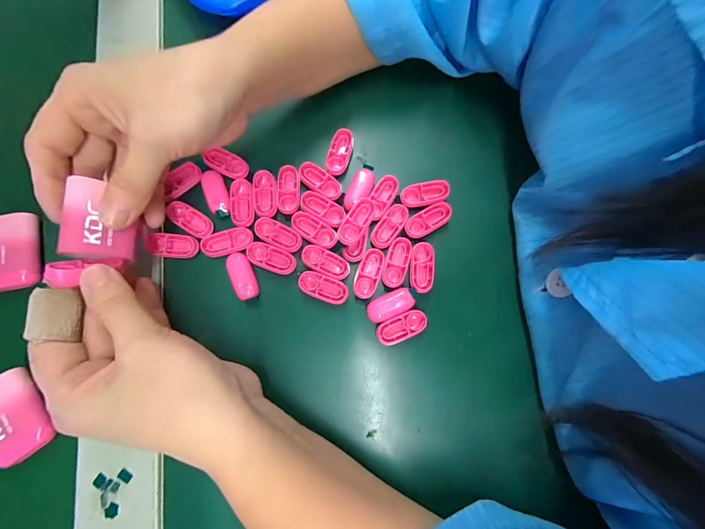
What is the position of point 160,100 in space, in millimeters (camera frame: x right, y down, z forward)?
(-95, -81, 165)

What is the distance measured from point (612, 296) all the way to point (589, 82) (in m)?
0.110

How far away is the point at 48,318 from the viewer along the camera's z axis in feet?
0.542

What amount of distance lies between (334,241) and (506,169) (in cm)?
14.2

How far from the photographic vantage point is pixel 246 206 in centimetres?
23.4

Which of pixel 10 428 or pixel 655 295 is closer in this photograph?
pixel 655 295

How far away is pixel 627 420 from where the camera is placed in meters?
0.158

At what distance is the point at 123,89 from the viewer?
0.541 feet

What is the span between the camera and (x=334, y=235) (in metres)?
0.232

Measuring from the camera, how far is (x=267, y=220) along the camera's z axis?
0.231m

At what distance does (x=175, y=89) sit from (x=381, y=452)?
10.16 inches

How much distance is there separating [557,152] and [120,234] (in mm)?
253

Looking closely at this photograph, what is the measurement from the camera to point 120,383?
147mm

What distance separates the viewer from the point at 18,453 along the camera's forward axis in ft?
0.656

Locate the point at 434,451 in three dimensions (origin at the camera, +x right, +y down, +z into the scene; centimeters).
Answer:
(6.0, 13.7, 24.6)

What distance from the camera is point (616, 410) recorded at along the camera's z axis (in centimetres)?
16.4

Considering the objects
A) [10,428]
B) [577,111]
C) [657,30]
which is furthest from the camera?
[10,428]

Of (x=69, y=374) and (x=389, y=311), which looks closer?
(x=69, y=374)

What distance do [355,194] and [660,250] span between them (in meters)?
0.173

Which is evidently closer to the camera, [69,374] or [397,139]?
[69,374]

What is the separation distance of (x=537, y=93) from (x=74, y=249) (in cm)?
27.9

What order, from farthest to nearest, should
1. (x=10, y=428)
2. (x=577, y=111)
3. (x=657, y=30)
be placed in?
(x=10, y=428)
(x=577, y=111)
(x=657, y=30)

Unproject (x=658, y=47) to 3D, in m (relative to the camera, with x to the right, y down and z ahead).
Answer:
(0.134, -0.095, 0.147)
